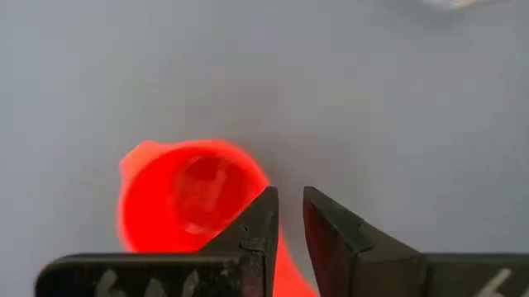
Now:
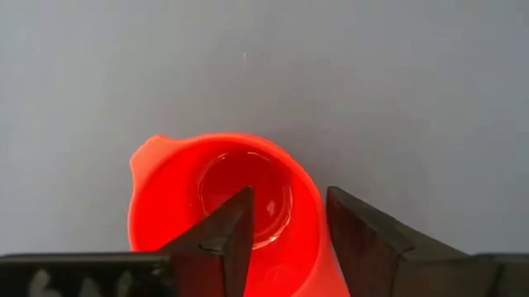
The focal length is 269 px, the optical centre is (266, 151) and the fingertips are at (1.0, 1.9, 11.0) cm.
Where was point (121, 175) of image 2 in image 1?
[107, 177]
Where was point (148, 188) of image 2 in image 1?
[138, 186]
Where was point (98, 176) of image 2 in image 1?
[86, 177]
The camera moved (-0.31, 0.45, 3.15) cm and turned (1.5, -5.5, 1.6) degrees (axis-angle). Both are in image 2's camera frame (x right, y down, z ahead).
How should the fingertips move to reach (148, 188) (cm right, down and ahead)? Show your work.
Match in image 1: (138, 186)
Lens distortion: small
Corrected for the turn = (138, 186) rotated by (-1.5, 5.5, -1.6) degrees = (169, 195)
Shift in x = 169 - 148 = 21 px
Pixels from centre = 169 - 266 = -97 px
Depth = (focal length · move right - pixels from centre · move ahead) / shift = (269 · (-0.31) - (-97) · 3.15) / 21 = (-83.39 - (-305.55)) / 21 = 222.16 / 21 = 10.6 cm
Right of the camera = (x - centre x) · depth / focal length = (148 - 266) · 10.6 / 269 = -4.6 cm
Down from the camera = (y - centre y) · depth / focal length = (188 - 151) · 10.6 / 269 = 1.5 cm
From the fingertips = (right, down, depth) - fingertips = (-4.6, 1.5, 10.6) - (1.0, 1.9, 11.0) = (-5.6, -0.4, -0.4) cm
Between the fingers? no
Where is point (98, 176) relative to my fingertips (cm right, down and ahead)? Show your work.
Match in image 1: (86, 177)
Lens distortion: small
Corrected for the turn = (86, 177) rotated by (-1.5, 5.5, -1.6) degrees = (122, 187)
Shift in x = 122 - 98 = 24 px
Pixels from centre = 122 - 266 = -144 px
Depth = (focal length · move right - pixels from centre · move ahead) / shift = (269 · (-0.31) - (-144) · 3.15) / 24 = (-83.39 - (-453.6)) / 24 = 370.21 / 24 = 15.4 cm
Right of the camera = (x - centre x) · depth / focal length = (98 - 266) · 15.4 / 269 = -9.6 cm
Down from the camera = (y - centre y) · depth / focal length = (176 - 151) · 15.4 / 269 = 1.4 cm
From the fingertips = (right, down, depth) - fingertips = (-9.6, 1.4, 15.4) - (1.0, 1.9, 11.0) = (-10.6, -0.5, 4.4) cm
Between the fingers? no
